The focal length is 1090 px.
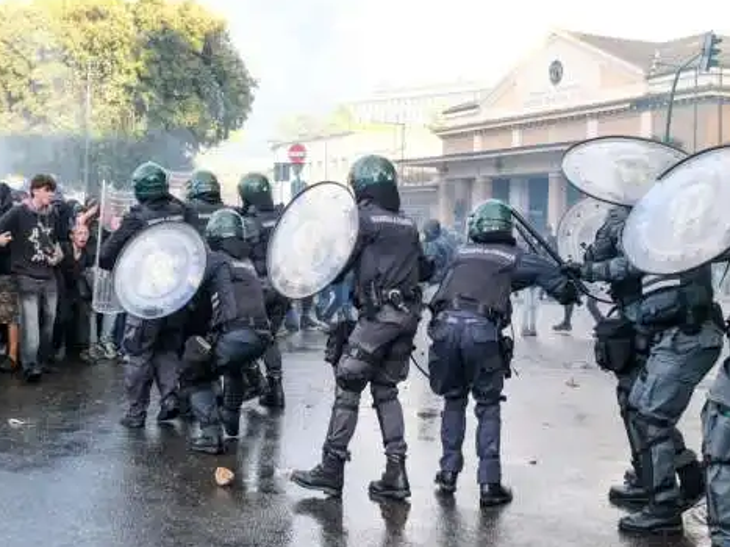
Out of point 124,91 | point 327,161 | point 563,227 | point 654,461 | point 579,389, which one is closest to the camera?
point 654,461

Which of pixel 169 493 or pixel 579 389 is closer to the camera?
pixel 169 493

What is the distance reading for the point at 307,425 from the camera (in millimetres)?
8176

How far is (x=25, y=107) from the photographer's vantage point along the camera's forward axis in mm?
38889

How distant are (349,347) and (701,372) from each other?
1903mm

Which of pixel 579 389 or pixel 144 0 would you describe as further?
pixel 144 0

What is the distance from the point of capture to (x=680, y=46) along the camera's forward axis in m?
47.8

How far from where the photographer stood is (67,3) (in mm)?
39367

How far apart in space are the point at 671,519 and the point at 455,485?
1.31m

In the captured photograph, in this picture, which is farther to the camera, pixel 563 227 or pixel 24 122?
pixel 24 122

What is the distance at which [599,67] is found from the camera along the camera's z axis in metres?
47.0

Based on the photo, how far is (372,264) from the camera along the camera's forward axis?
607cm

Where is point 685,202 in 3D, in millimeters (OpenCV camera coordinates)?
(1365, -303, 4637)

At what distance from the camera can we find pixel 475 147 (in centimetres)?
5274

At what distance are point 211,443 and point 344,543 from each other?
208 cm

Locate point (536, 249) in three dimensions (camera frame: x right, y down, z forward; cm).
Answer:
(101, -14, 642)

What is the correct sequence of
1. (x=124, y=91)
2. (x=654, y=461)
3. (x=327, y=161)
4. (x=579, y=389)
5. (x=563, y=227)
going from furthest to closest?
(x=327, y=161) > (x=124, y=91) > (x=579, y=389) > (x=563, y=227) > (x=654, y=461)

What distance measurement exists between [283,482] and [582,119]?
135ft

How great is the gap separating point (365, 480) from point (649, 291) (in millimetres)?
2099

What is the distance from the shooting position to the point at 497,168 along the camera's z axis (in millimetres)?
48975

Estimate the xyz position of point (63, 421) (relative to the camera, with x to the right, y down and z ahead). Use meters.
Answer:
(-2.25, 1.10, 8.08)

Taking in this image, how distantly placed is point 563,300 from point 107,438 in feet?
11.2

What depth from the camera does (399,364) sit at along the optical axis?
6.23 m
